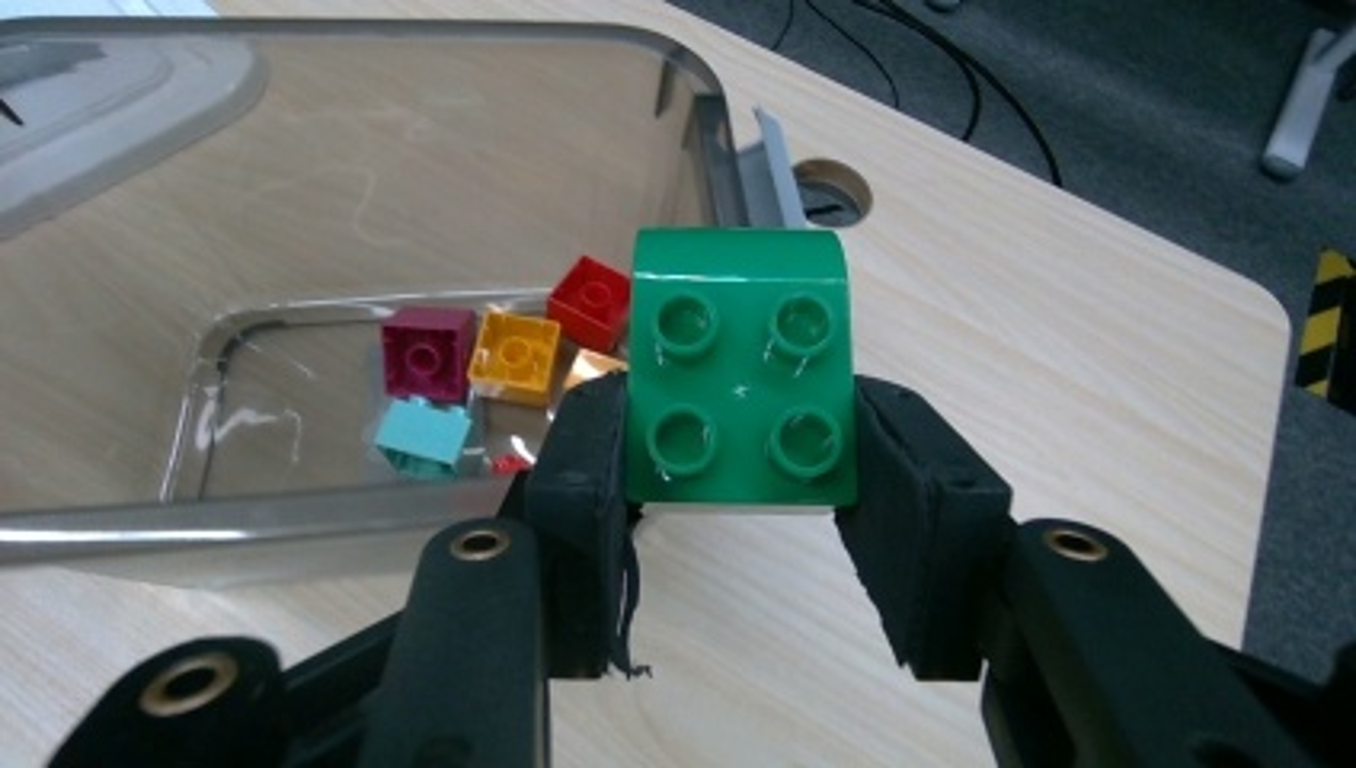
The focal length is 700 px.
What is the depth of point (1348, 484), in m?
1.084
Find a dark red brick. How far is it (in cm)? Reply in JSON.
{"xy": [426, 350], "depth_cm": 29.1}
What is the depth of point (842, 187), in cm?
40.0
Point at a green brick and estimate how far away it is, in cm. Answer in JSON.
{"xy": [740, 369], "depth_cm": 9.7}
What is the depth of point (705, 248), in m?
0.104
